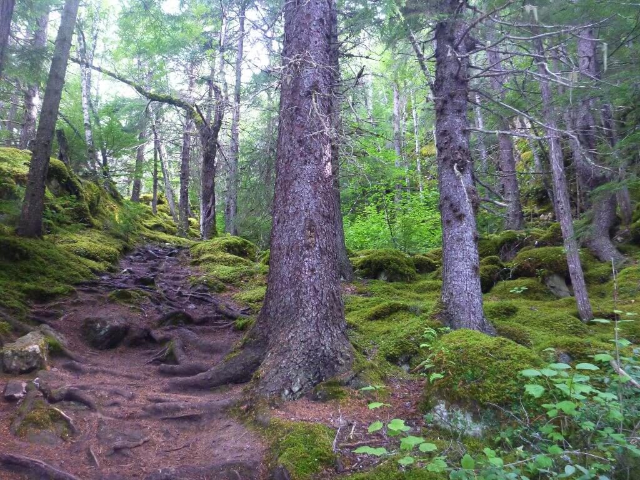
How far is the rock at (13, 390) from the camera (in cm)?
376.4
